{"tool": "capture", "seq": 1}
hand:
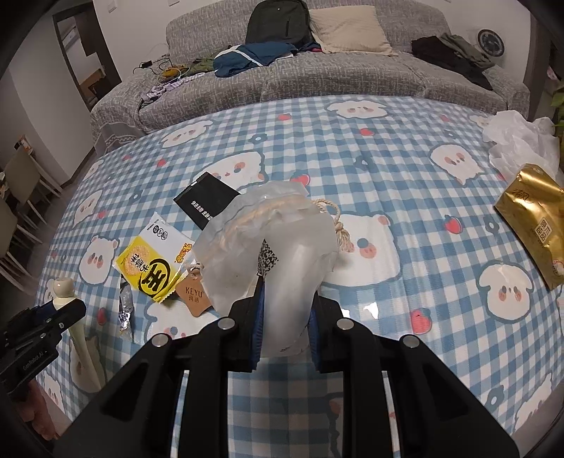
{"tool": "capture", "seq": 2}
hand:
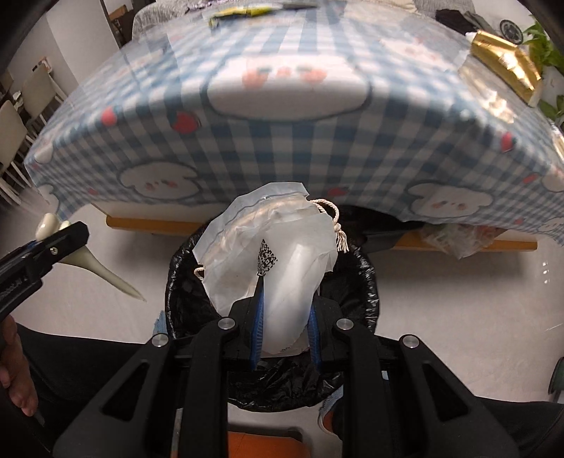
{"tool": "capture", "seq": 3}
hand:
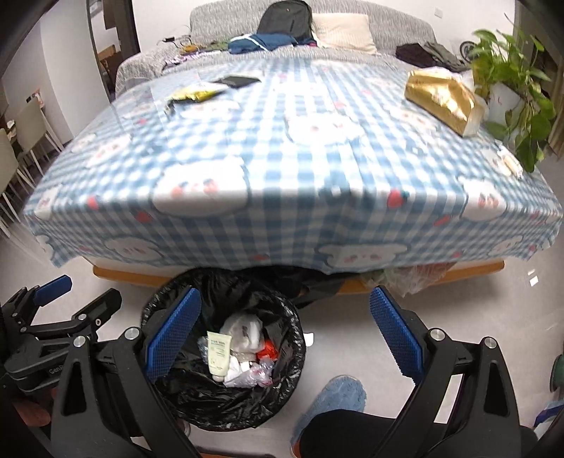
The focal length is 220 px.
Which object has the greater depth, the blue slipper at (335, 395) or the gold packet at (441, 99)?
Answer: the blue slipper
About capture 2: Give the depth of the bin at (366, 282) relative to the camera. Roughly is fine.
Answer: 25 cm
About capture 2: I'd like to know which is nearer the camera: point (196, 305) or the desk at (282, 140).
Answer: the desk at (282, 140)
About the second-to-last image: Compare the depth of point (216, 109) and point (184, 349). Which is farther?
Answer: point (216, 109)
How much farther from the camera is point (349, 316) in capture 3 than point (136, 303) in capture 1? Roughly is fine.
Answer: 37 cm
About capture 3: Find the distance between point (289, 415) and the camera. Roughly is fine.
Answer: 40 cm
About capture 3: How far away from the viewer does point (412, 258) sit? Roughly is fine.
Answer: 28 cm
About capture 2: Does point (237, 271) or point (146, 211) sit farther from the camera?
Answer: point (146, 211)
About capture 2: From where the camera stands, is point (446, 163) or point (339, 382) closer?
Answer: point (446, 163)
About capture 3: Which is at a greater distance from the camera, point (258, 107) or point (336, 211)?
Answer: point (258, 107)
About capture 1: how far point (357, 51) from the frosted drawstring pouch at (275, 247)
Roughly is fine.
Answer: 120 cm
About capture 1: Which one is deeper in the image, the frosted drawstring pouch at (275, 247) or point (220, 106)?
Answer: point (220, 106)
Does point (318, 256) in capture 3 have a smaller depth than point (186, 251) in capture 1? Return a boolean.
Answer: false
